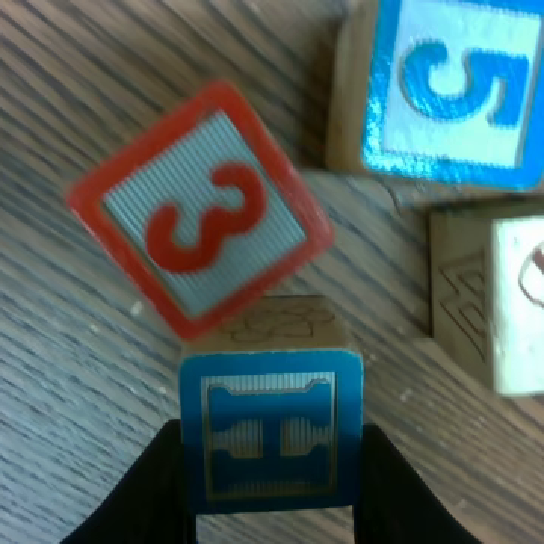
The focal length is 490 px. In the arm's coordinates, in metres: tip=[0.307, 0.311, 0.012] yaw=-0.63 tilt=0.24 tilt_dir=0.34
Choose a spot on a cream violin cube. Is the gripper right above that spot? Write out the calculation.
Cream violin cube: at (543, 266)
Going straight down, the gripper lands at: (287, 450)
Error right in the picture ≈ 0.040 m
Error up in the picture ≈ 0.038 m
Picture right, in the arm's axes = (cos(yaw), sin(yaw)) = (cos(-0.63), sin(-0.63)) = (0.808, -0.589)
Picture up, in the arm's axes = (-sin(yaw), cos(yaw)) = (0.589, 0.808)
Move = error right × picture right + error up × picture up = 0.040 × (0.808, -0.589) + 0.038 × (0.589, 0.808) = (0.055, 0.007) m
New position = tip + move = (0.307, 0.311) + (0.055, 0.007) = (0.362, 0.318) m
Distance to move = √(0.055² + 0.007²) = 0.055 m
Lined up (within 0.02 m)? 0.055 ≥ 0.02, so no
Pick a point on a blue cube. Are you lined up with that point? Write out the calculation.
Blue cube: at (271, 375)
Going straight down, the gripper lands at: (287, 450)
Error right in the picture ≈ -0.005 m
Error up in the picture ≈ 0.021 m
Picture right, in the arm's axes = (cos(yaw), sin(yaw)) = (cos(-0.63), sin(-0.63)) = (0.808, -0.589)
Picture up, in the arm's axes = (-sin(yaw), cos(yaw)) = (0.589, 0.808)
Move = error right × picture right + error up × picture up = -0.005 × (0.808, -0.589) + 0.021 × (0.589, 0.808) = (0.008, 0.020) m
New position = tip + move = (0.307, 0.311) + (0.008, 0.020) = (0.315, 0.331) m
Distance to move = √(0.008² + 0.020²) = 0.022 m
Lined up (within 0.02 m)? 0.022 ≥ 0.02, so no
